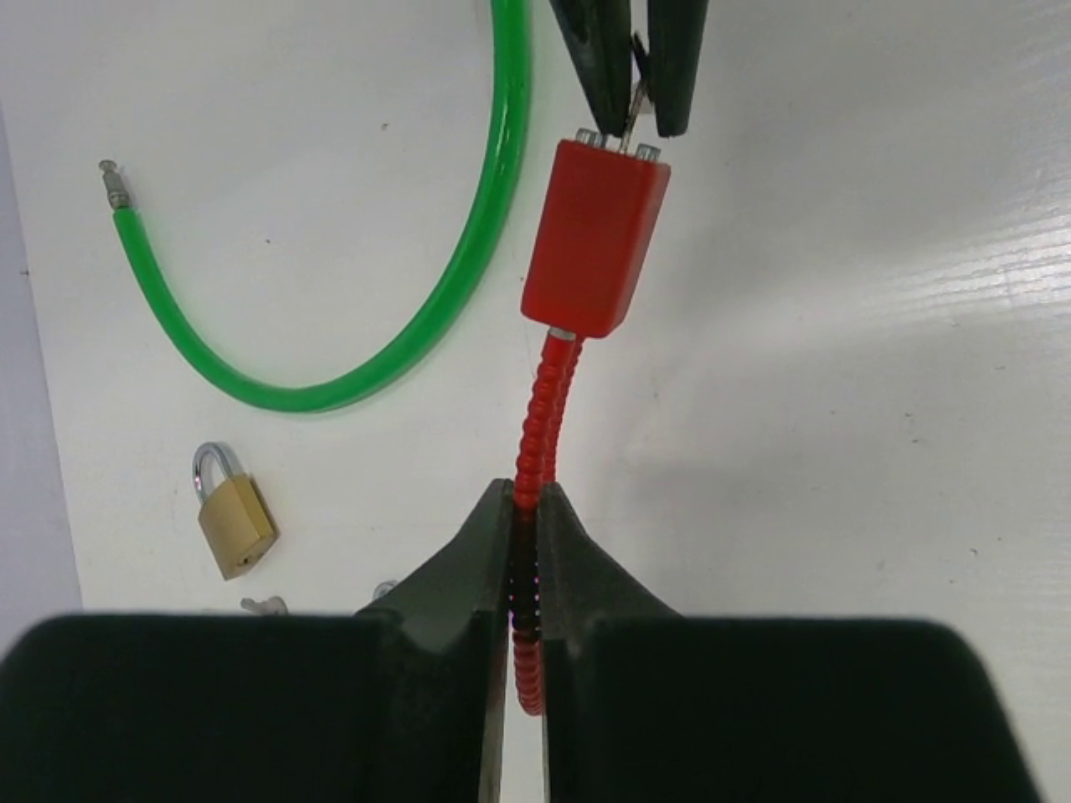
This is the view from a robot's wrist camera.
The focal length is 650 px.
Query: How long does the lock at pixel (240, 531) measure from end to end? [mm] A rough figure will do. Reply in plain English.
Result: The object referred to as the lock at pixel (240, 531) is roughly 75 millimetres long.
